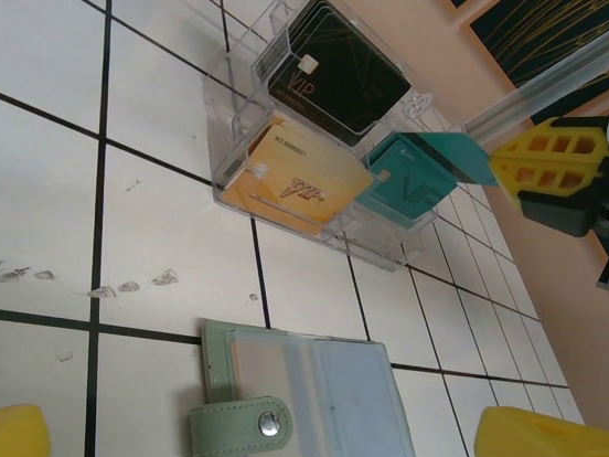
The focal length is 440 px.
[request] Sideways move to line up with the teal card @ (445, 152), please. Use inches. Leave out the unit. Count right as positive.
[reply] 4.9
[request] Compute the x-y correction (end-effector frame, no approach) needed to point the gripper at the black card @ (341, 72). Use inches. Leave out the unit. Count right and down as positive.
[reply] [1.9, -2.4]
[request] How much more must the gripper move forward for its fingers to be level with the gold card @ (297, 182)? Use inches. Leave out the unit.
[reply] 7.7
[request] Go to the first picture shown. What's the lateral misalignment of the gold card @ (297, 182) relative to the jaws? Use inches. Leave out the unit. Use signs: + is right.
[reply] 0.9
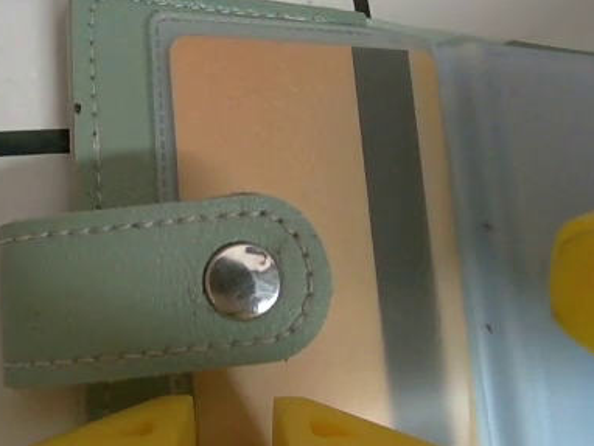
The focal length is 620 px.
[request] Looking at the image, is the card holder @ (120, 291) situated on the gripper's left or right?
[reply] left
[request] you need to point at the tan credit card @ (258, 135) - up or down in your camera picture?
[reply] up
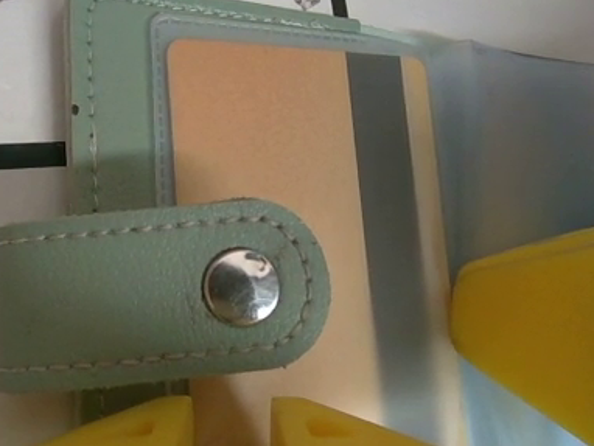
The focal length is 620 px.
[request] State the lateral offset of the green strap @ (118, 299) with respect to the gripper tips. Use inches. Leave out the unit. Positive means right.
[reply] -0.6
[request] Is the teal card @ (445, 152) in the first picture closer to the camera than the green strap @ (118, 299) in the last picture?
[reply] no
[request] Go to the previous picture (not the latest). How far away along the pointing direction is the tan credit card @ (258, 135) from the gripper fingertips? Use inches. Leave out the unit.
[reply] 1.2
